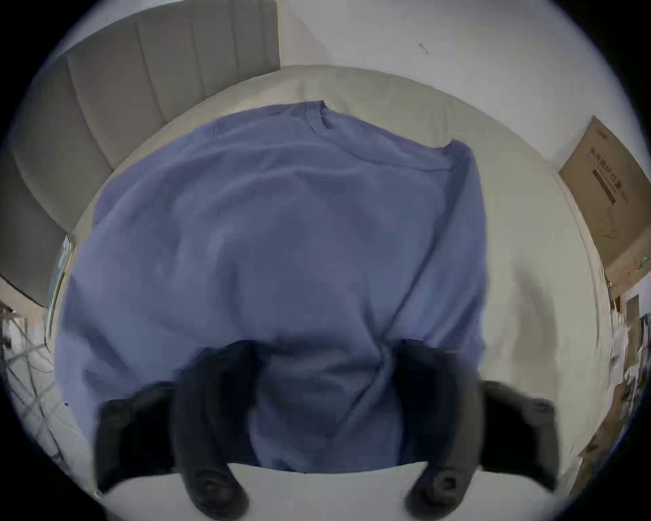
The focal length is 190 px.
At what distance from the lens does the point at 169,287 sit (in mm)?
143

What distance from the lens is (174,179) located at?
180mm

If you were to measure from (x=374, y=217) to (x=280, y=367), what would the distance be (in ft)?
0.481

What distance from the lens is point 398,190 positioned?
0.597ft

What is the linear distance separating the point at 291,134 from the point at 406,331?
0.829ft

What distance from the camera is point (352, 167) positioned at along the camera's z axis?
189 millimetres

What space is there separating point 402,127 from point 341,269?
229 millimetres

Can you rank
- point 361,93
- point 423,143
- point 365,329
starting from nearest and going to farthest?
point 365,329 < point 423,143 < point 361,93

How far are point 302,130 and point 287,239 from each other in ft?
0.532

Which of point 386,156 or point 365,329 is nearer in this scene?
point 365,329

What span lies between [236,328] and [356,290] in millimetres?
100

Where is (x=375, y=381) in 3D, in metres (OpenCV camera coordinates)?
(0.037, 0.088, 0.121)

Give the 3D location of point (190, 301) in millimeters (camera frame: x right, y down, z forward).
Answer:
(-119, 35, 140)

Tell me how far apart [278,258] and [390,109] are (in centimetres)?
31.5

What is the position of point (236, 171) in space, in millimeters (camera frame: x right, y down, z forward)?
(-99, -100, 184)

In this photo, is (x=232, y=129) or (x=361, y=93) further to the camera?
(x=361, y=93)

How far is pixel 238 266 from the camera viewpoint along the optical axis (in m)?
0.153

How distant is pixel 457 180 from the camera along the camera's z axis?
19.1 cm

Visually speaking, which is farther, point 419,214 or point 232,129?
point 232,129

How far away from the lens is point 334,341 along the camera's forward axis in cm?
13.2

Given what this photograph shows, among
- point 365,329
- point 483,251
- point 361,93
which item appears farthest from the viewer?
point 361,93

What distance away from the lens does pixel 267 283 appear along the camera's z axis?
0.148 m

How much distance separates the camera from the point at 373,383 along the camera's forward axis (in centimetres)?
12.1
